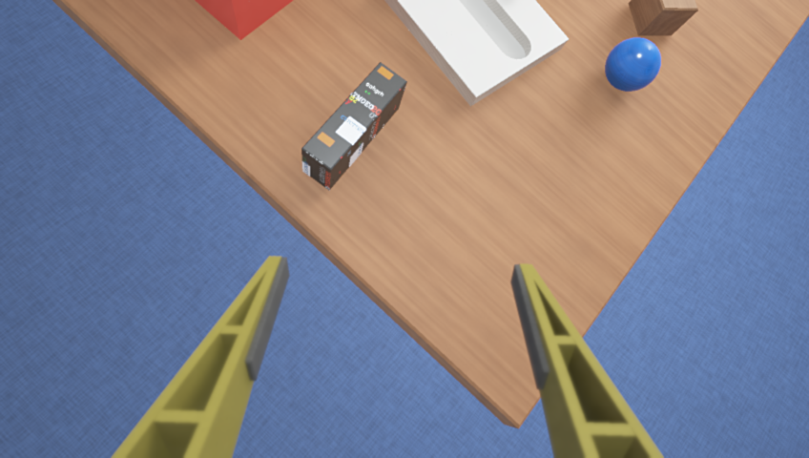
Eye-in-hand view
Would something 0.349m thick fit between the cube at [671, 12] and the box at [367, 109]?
no
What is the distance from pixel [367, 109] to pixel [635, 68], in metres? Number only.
0.223
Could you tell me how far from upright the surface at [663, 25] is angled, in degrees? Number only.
0
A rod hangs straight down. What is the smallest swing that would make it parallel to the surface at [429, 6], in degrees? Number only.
90
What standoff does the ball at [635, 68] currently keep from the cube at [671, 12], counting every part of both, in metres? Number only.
0.035
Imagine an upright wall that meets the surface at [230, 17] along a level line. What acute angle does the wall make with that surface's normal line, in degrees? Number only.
90
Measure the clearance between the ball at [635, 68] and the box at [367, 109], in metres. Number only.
0.181
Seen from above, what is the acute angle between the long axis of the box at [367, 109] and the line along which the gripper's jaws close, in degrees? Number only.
57
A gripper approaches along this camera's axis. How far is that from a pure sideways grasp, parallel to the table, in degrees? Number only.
71
